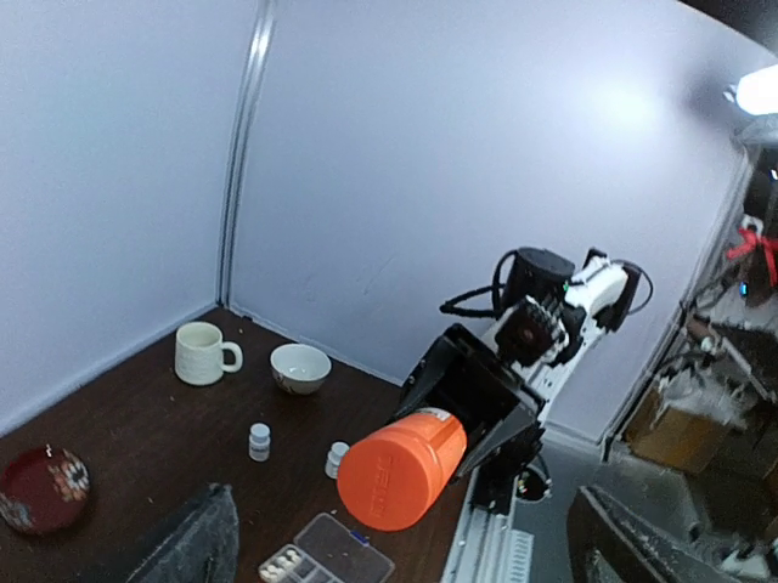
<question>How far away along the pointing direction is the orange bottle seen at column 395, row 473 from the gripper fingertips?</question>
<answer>About 76mm along the axis.</answer>
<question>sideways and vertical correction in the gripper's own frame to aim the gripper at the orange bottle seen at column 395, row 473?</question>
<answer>It's 4mm left and 67mm down.</answer>
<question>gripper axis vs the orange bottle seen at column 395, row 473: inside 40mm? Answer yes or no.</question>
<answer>no</answer>
